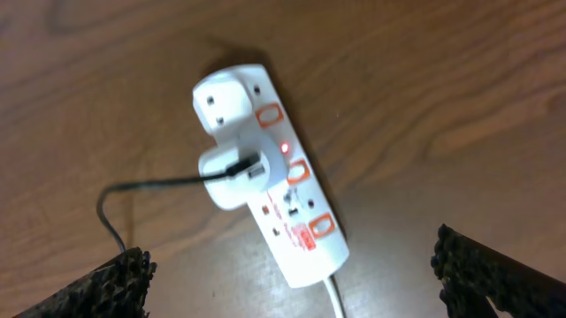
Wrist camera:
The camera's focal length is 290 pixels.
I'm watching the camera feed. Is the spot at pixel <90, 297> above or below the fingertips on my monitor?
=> The spot at pixel <90, 297> appears below the fingertips in the image.
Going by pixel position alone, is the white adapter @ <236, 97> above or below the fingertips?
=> In the photo, the white adapter @ <236, 97> is above the fingertips.
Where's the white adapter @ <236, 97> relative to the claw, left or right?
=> Horizontally, the white adapter @ <236, 97> is offset from the gripper to the left.
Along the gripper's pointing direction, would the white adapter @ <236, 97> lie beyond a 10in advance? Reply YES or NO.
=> NO
